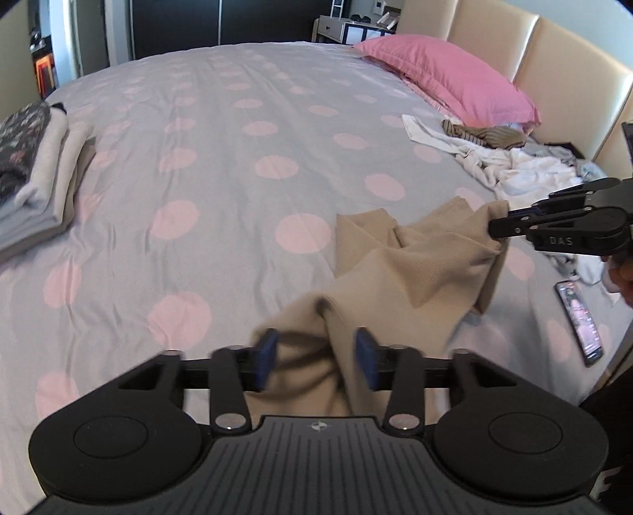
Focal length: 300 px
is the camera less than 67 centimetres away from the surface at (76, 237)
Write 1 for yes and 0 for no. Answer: 1
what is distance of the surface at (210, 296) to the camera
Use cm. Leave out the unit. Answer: 29.8
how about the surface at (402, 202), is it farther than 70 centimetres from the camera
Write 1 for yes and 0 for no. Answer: 0
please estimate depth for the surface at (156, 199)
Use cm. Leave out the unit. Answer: 37.5
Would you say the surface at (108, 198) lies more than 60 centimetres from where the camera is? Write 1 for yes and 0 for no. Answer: 0
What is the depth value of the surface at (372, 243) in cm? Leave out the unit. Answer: 34.2
